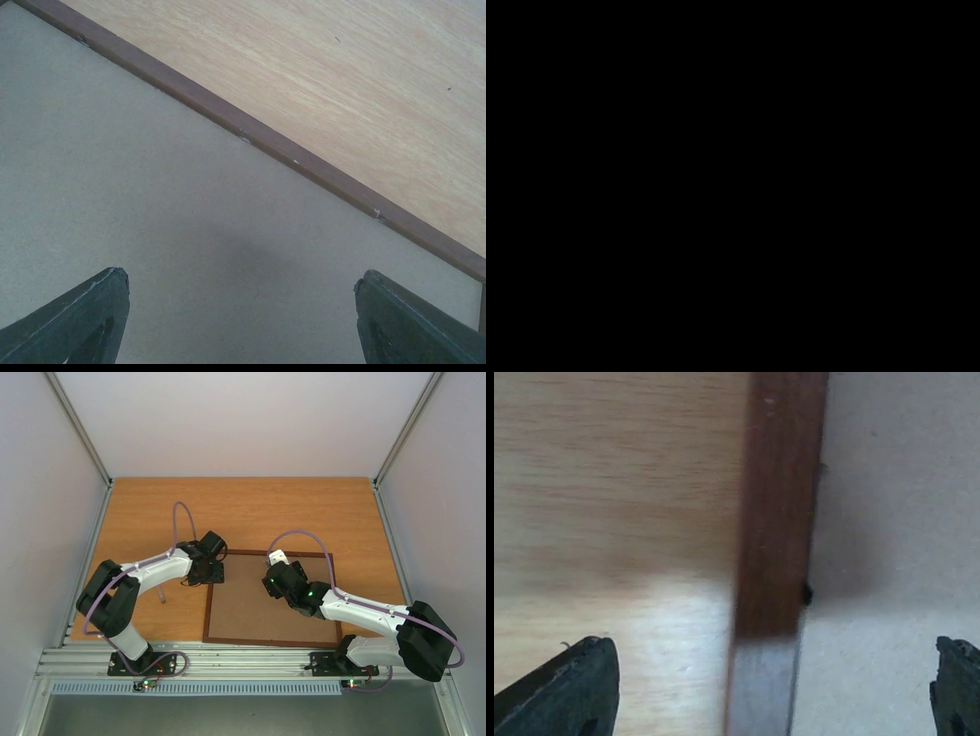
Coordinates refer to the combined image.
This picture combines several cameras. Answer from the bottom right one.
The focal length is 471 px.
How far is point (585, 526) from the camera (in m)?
0.113
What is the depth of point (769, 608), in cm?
11.2
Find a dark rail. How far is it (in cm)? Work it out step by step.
Location: (786, 443)
Edge pixels: (743, 498), (816, 505)
Apparent size = sqrt((816 - 743)^2 + (505 - 498)^2) = 73 px
Physical size ≈ 1.7 cm
Distance from the camera = focal length * physical size / apparent size = 471 * 1.7 / 73 = 11.0 cm
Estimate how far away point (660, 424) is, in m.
0.109
